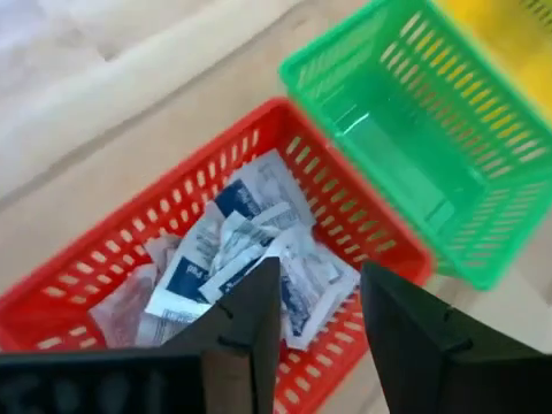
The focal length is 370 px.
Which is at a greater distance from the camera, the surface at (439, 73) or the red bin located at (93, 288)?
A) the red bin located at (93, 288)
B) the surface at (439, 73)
B) the surface at (439, 73)
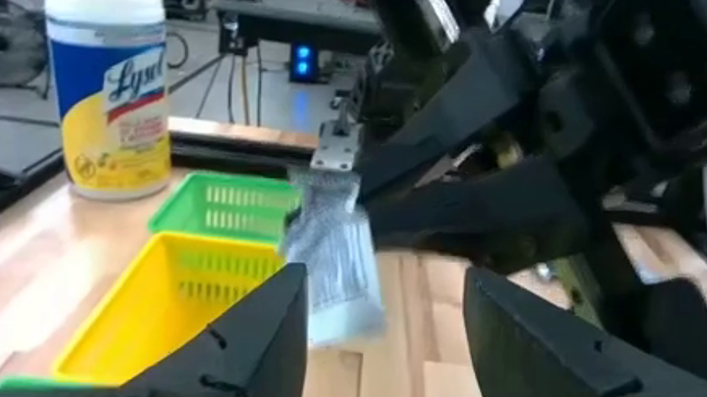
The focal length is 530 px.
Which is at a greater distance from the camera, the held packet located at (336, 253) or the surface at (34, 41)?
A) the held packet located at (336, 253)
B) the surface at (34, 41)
B) the surface at (34, 41)
